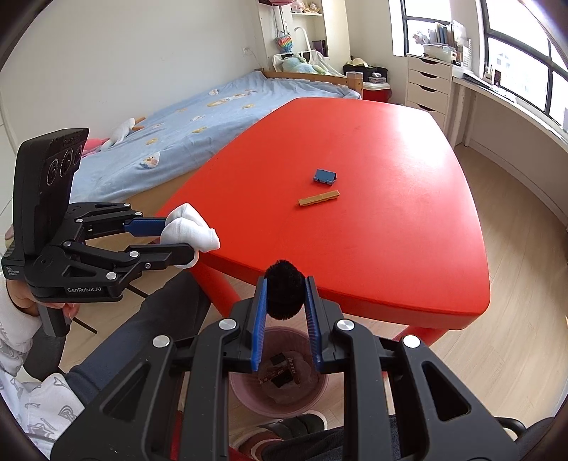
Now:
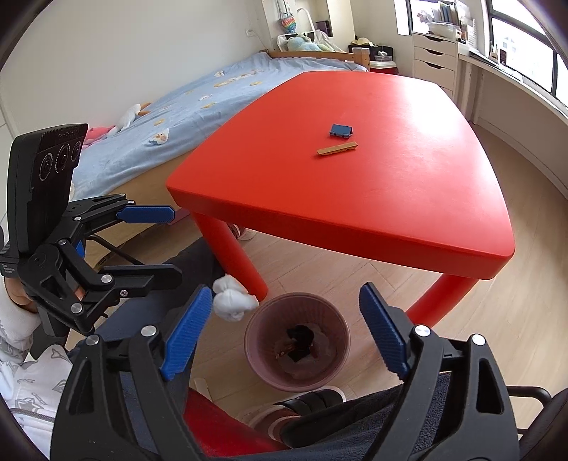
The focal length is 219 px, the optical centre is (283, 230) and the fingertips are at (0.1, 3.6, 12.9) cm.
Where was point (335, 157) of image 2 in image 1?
[315, 208]
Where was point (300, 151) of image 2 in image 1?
[283, 199]
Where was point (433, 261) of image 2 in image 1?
[402, 318]
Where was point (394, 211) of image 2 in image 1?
[368, 272]
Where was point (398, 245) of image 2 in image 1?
[368, 305]
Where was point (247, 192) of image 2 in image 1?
[230, 244]
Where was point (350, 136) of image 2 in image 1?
[333, 183]
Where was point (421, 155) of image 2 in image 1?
[403, 204]
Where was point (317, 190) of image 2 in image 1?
[294, 247]
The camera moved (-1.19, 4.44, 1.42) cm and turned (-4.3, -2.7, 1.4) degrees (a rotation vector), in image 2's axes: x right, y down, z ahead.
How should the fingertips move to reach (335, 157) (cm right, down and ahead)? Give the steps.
In image 1: (315, 208)
Lens distortion: too large to triangulate
Depth ≈ 27.4 cm
Right of the camera ≈ 6.9 cm
Down from the camera ≈ -9.7 cm
From the fingertips = (right, down, depth) - fingertips = (6.9, -9.7, 27.4) - (0.1, 3.6, 12.9) = (6.8, -13.3, 14.5) cm
Is that point where the fingertips would close? no
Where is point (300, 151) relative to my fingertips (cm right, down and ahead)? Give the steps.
In image 1: (283, 199)
Lens distortion: too large to triangulate
Depth ≈ 29.8 cm
Right of the camera ≈ 2.5 cm
Down from the camera ≈ -11.2 cm
From the fingertips = (right, down, depth) - fingertips = (2.5, -11.2, 29.8) - (0.1, 3.6, 12.9) = (2.4, -14.8, 16.9) cm
Is that point where the fingertips would close? no
